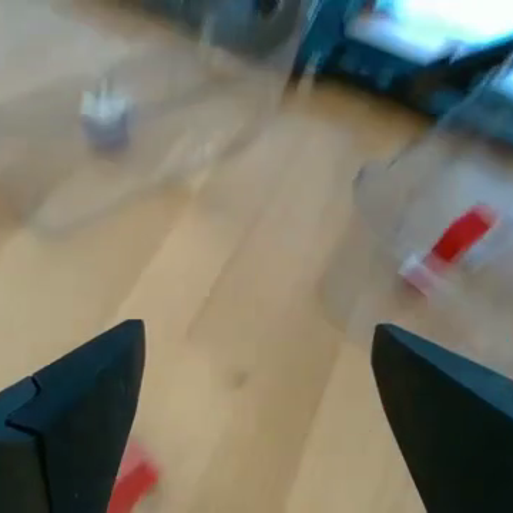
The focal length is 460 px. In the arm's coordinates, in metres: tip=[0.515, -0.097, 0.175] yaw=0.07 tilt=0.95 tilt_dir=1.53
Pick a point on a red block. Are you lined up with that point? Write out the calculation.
Red block: pixel (133, 478)
Where the gripper would land if lowered vertically: (186, 472)
Error right in the image ≈ -0.029 m
Error up in the image ≈ -0.007 m
Image right, in the arm's axes = (cos(yaw), sin(yaw)) = (cos(0.07), sin(0.07)) = (0.998, 0.070)
Image up, in the arm's axes = (-sin(yaw), cos(yaw)) = (-0.070, 0.998)
Move = error right × image right + error up × image up = -0.029 × (0.998, 0.070) + (-0.007) × (-0.070, 0.998) = (-0.028, -0.009) m
New position = tip + move = (0.515, -0.097) + (-0.028, -0.009) = (0.487, -0.106) m
Distance to move = √((-0.028)² + (-0.009)²) = 0.029 m
Lined up (within 0.02 m)? 0.029 ≥ 0.02, so no
